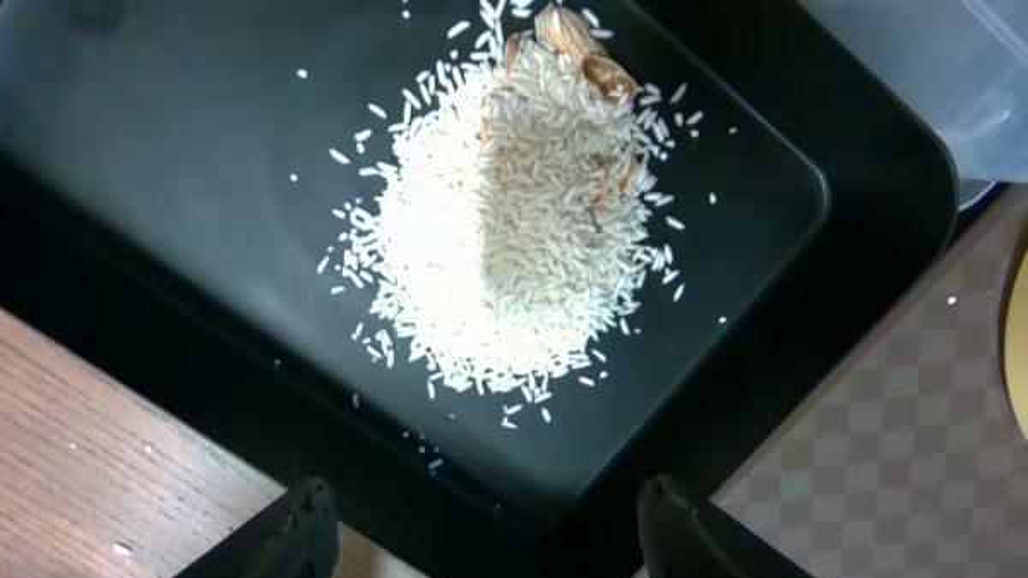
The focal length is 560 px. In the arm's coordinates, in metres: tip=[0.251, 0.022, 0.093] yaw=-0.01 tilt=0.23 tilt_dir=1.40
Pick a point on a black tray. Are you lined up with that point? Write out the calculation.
Black tray: at (143, 131)
Spot straight below the gripper: (470, 342)
Error right in the image ≈ -0.106 m
Error up in the image ≈ 0.070 m
Image right, in the arm's axes = (cos(yaw), sin(yaw)) = (cos(-0.01), sin(-0.01)) = (1.000, -0.010)
Image up, in the arm's axes = (-sin(yaw), cos(yaw)) = (0.010, 1.000)
Move = error right × image right + error up × image up = -0.106 × (1.000, -0.010) + 0.070 × (0.010, 1.000) = (-0.105, 0.071) m
New position = tip + move = (0.251, 0.022) + (-0.105, 0.071) = (0.146, 0.093) m
Distance to move = √((-0.105)² + 0.071²) = 0.127 m
Lined up (within 0.02 m)? 0.127 ≥ 0.02, so no
